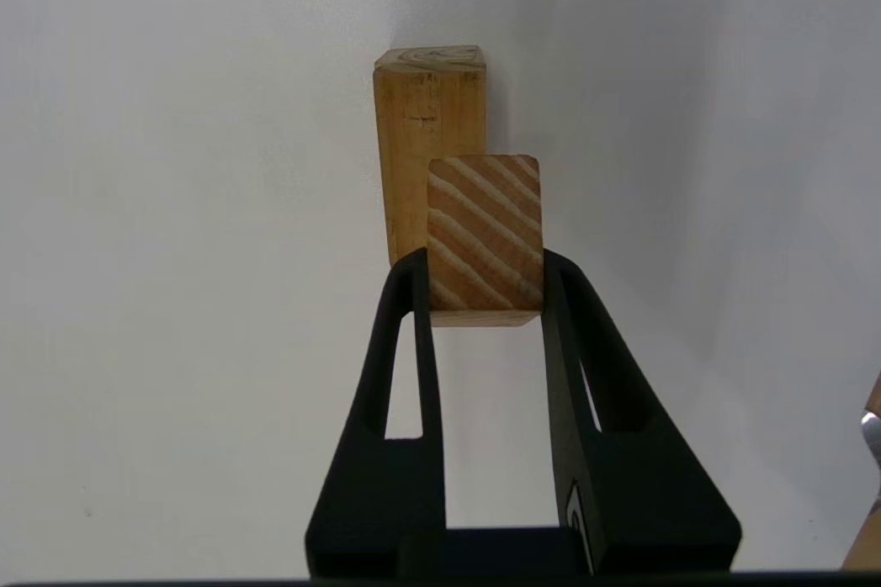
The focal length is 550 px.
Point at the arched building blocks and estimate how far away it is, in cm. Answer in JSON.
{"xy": [416, 150], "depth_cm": 15.4}
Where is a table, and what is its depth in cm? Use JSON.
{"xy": [113, 276], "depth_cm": 23.4}
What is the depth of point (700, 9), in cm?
16.4
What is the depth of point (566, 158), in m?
0.191
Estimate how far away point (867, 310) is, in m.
0.213
